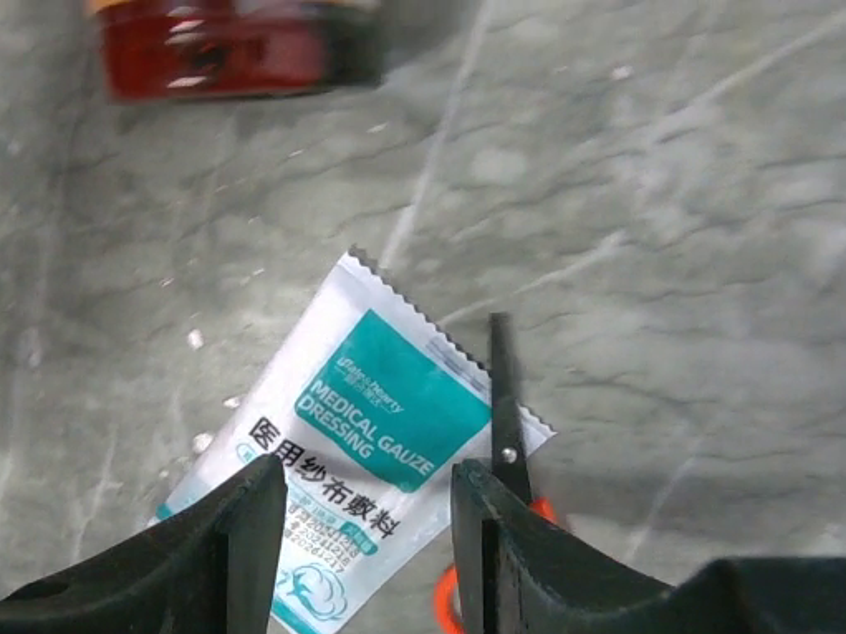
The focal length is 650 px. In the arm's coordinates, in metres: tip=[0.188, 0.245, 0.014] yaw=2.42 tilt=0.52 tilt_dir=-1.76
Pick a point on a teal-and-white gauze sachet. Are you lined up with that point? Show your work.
Teal-and-white gauze sachet: at (356, 444)
Where the gripper would land: (386, 454)
Offset right in the picture ≈ -0.008 m
Offset up in the picture ≈ 0.001 m
Picture right, in the arm's axes = (cos(yaw), sin(yaw)) = (cos(2.42), sin(2.42)) = (-0.751, 0.661)
Picture up, in the arm's axes = (-sin(yaw), cos(yaw)) = (-0.661, -0.751)
Move = offset right * picture right + offset up * picture up = -0.008 * (-0.751, 0.661) + 0.001 * (-0.661, -0.751) = (0.005, -0.006) m
Target = tip + move = (0.188, 0.245) + (0.005, -0.006) = (0.193, 0.239) m
Distance to move = sqrt(0.005^2 + (-0.006)^2) = 0.008 m
Lined up (within 0.02 m)? 0.008 < 0.02, so yes
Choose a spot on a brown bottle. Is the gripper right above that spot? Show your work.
Brown bottle: at (240, 42)
Where the gripper would land: (386, 454)
Offset right in the picture ≈ -0.009 m
Offset up in the picture ≈ 0.084 m
Picture right, in the arm's axes = (cos(yaw), sin(yaw)) = (cos(2.42), sin(2.42)) = (-0.751, 0.661)
Picture up, in the arm's axes = (-sin(yaw), cos(yaw)) = (-0.661, -0.751)
Move = offset right * picture right + offset up * picture up = -0.009 * (-0.751, 0.661) + 0.084 * (-0.661, -0.751) = (-0.049, -0.069) m
Target = tip + move = (0.188, 0.245) + (-0.049, -0.069) = (0.139, 0.176) m
Distance to move = sqrt((-0.049)^2 + (-0.069)^2) = 0.085 m
Lined up (within 0.02 m)? 0.085 >= 0.02, so no
